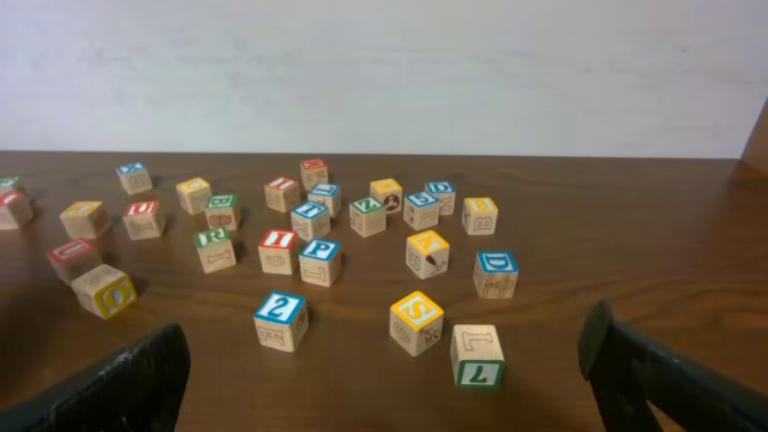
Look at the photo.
Tell me the gap between the fingertips and the yellow-faced cube near (414, 312).
Answer:
About 7.6 inches
Where does the green-faced cube near (475, 347) sit laterally compared with the fingertips?
Answer:
Right 2.5 inches
Along the gripper's forward direction, how far do the fingertips have left to the green-faced cube near (475, 347)?
Answer:
About 5.0 inches
